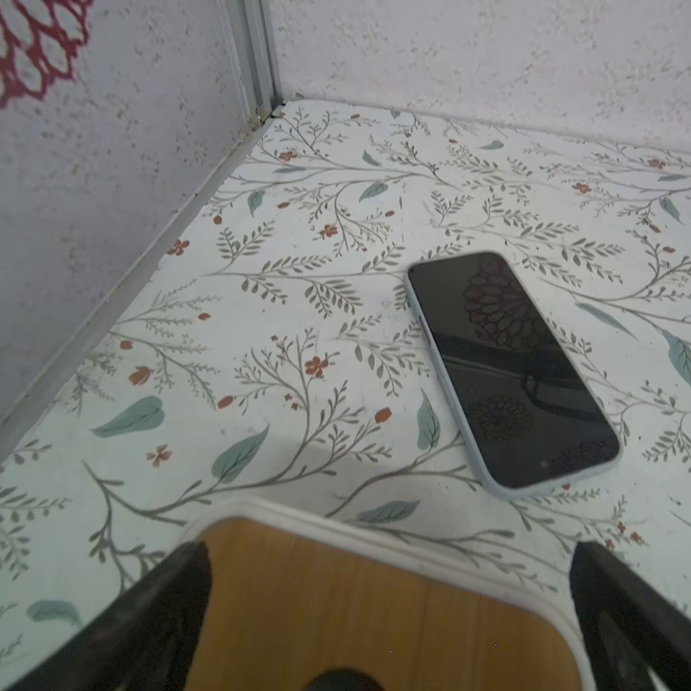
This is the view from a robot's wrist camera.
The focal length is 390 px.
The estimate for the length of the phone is 6 in.
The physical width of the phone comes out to 3 in.
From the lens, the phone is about 7 in away.
